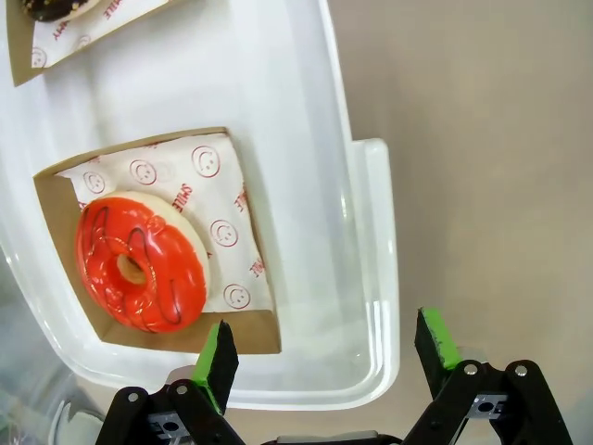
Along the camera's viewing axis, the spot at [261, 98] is 0.160 meters out.
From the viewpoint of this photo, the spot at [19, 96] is 0.177 meters away.
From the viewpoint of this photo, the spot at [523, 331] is 0.204 meters away.
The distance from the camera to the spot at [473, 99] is 0.152 meters.
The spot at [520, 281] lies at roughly 0.189 meters from the camera.
